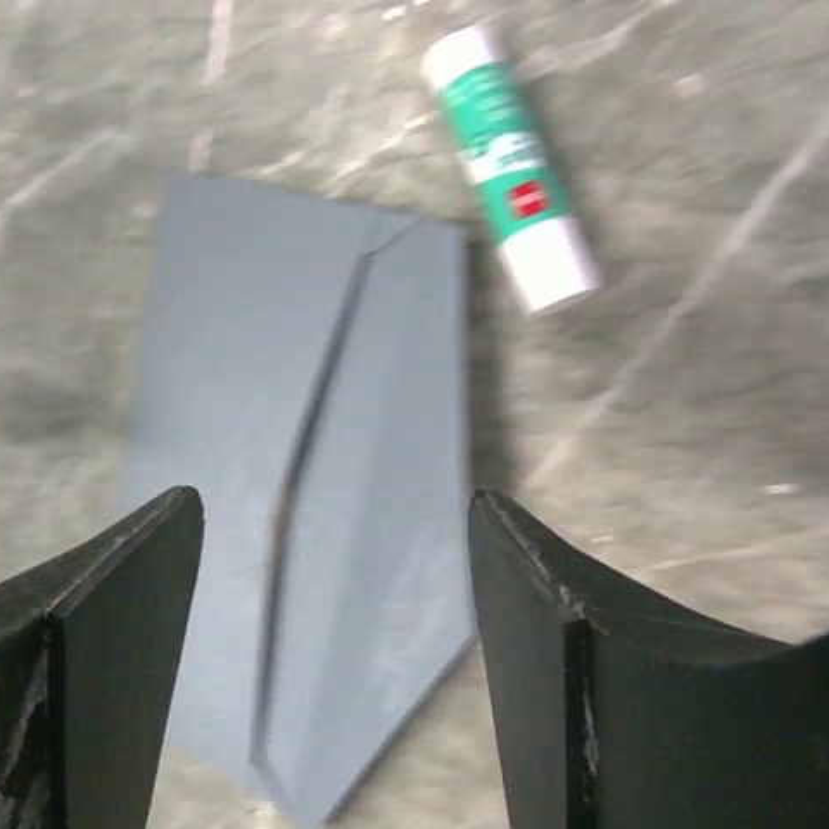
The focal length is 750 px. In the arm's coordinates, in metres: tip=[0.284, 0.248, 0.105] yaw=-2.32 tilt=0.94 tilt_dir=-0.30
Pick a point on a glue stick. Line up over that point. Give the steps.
Glue stick: at (512, 164)
Going straight down, the gripper lands at: (505, 456)
Gap right in the picture ≈ 0.009 m
Gap up in the picture ≈ 0.081 m
Picture right, in the arm's axes = (cos(yaw), sin(yaw)) = (cos(-2.32), sin(-2.32)) = (-0.681, -0.732)
Picture up, in the arm's axes = (-sin(yaw), cos(yaw)) = (0.732, -0.681)
Move = gap right · picture right + gap up · picture up = 0.009 · (-0.681, -0.732) + 0.081 · (0.732, -0.681) = (0.053, -0.062) m
Target = tip + move = (0.284, 0.248) + (0.053, -0.062) = (0.337, 0.186) m
Distance to move = √(0.053² + (-0.062)²) = 0.082 m
Lined up before the move (within 0.02 m)? 0.082 ≥ 0.02, so no
